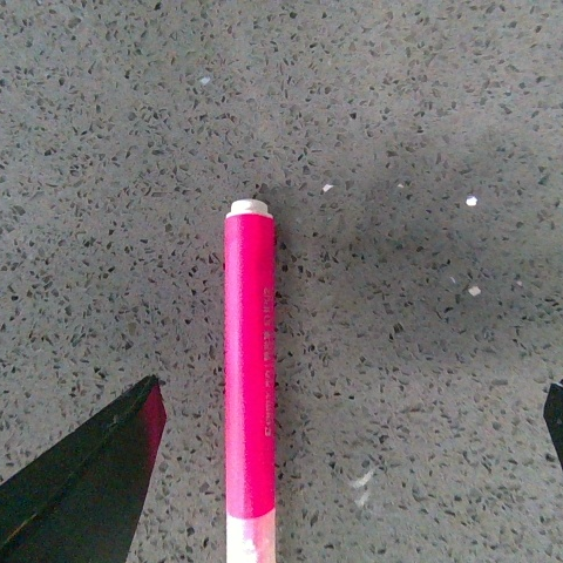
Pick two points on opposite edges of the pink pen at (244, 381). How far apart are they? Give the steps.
Physical span ≈ 1.4 cm
Edge pixels: (225, 381), (273, 381)
Span in pixels = 273 - 225 = 48 px
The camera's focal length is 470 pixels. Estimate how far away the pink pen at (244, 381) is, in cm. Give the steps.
Depth = focal length · physical span / span in pixels = 470 · 1.4 / 48 = 13.7 cm
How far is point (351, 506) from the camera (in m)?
0.147
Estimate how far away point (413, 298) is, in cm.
15.1
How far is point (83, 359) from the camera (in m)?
0.153
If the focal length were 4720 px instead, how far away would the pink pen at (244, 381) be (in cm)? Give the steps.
Depth = focal length · physical span / span in pixels = 4720 · 1.4 / 48 = 137.7 cm
